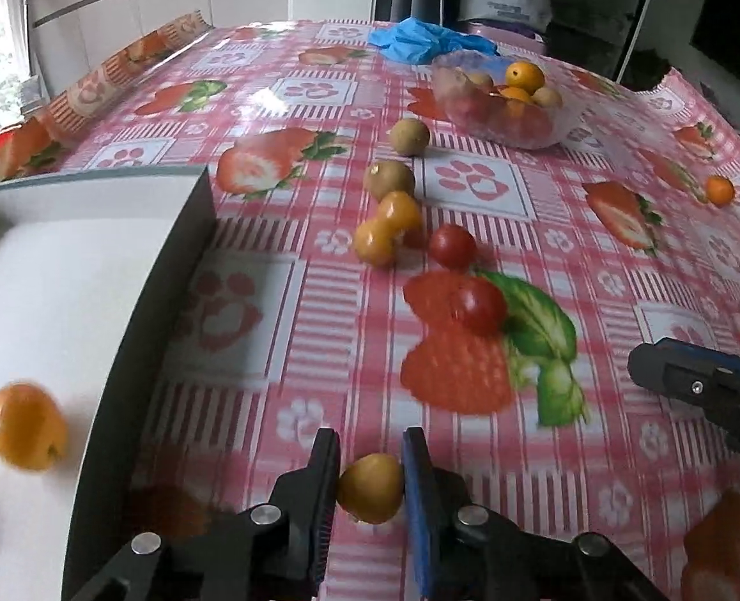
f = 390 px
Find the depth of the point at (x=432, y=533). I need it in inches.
2.9 inches.
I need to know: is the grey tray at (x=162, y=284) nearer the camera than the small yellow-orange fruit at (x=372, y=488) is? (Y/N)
N.
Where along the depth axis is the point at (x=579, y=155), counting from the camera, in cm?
29.0 centimeters.
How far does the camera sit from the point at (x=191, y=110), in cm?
29.0 centimeters.
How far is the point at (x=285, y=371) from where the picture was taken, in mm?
150 millimeters.
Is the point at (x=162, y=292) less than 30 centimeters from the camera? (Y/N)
Y.
